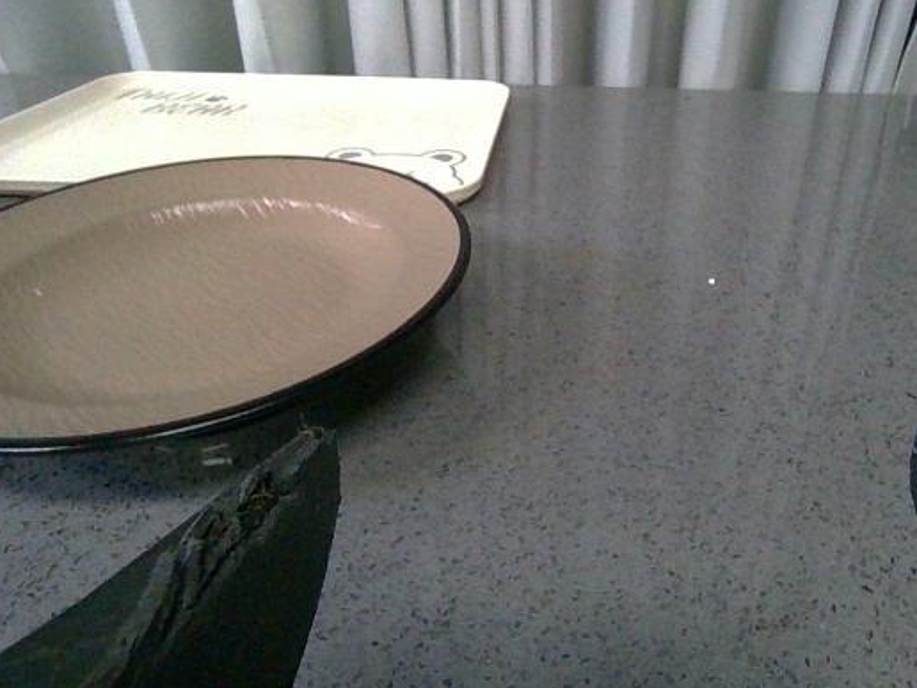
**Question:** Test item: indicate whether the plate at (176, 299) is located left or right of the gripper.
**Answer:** Left.

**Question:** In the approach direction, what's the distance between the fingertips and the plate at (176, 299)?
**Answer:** About 19.6 cm.

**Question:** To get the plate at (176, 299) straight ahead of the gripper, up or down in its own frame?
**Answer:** Down.

